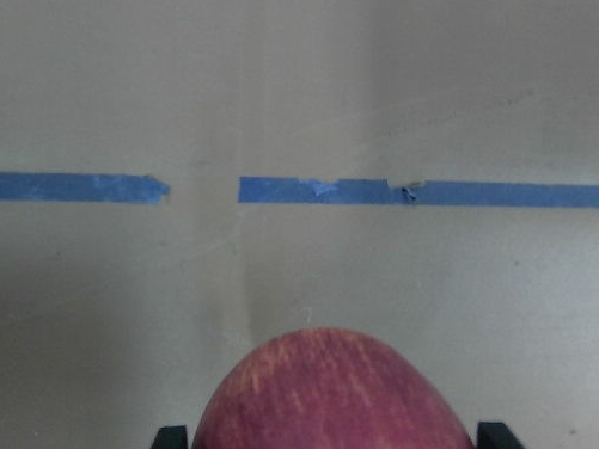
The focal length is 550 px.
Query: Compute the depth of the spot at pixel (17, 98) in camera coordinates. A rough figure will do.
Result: It's about 0.19 m away.
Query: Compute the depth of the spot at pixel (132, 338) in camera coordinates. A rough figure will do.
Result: It's about 0.21 m away.
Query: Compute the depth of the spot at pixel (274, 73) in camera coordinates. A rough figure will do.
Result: It's about 0.21 m away.
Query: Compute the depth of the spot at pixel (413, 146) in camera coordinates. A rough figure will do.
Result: It's about 0.22 m away.
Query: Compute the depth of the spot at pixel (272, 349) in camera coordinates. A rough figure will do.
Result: It's about 0.16 m away.
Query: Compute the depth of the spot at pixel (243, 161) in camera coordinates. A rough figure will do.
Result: It's about 0.21 m away.
